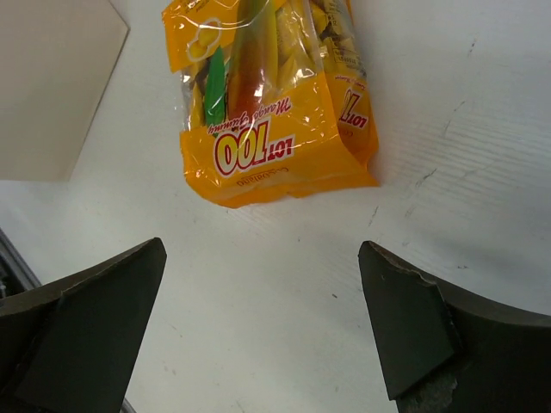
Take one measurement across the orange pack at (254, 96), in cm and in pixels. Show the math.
Real size ≈ 13.3 cm
Opposite edges: (184, 106), (365, 81)
Apparent size = √((365 − 184)² + (106 − 81)²) = 183 px
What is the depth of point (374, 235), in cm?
23.6
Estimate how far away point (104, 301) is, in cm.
9.9
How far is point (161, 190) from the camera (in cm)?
37.8
